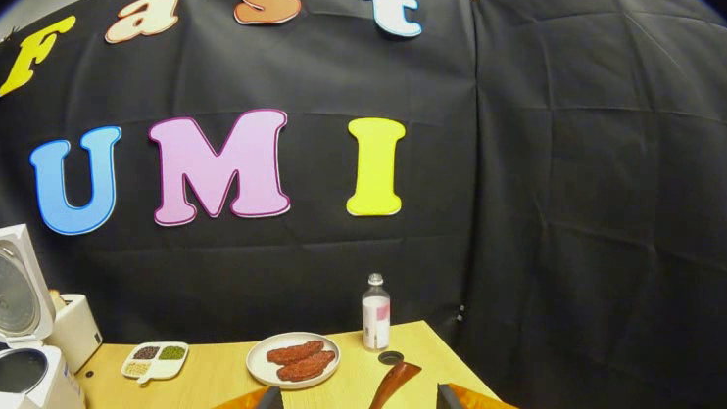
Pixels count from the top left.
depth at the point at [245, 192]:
30.2 inches
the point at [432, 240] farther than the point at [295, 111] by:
6.1 inches
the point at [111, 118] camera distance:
24.3 inches
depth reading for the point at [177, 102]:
27.2 inches
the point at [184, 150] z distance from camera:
27.8 inches
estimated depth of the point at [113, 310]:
24.6 inches
